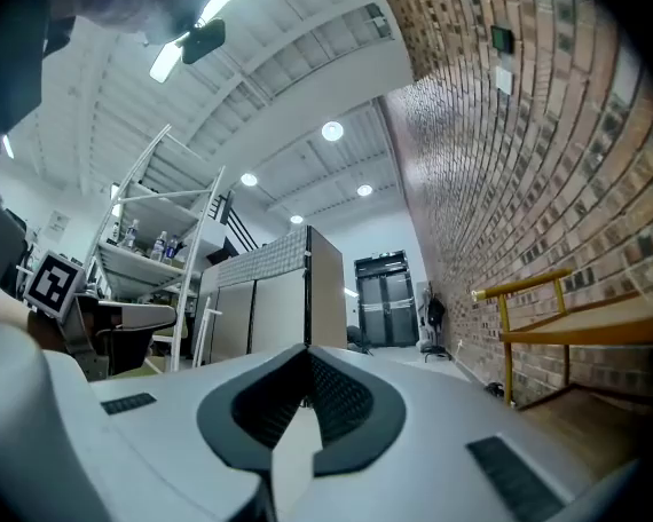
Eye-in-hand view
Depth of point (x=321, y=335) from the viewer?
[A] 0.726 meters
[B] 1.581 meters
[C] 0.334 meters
[B] 1.581 meters

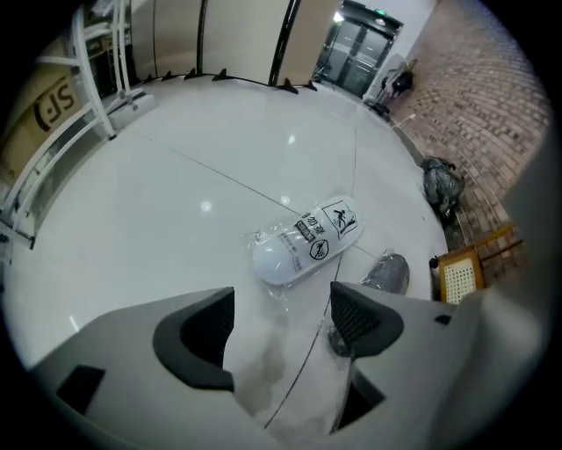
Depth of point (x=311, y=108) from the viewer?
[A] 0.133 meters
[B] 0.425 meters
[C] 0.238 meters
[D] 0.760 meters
[D] 0.760 meters

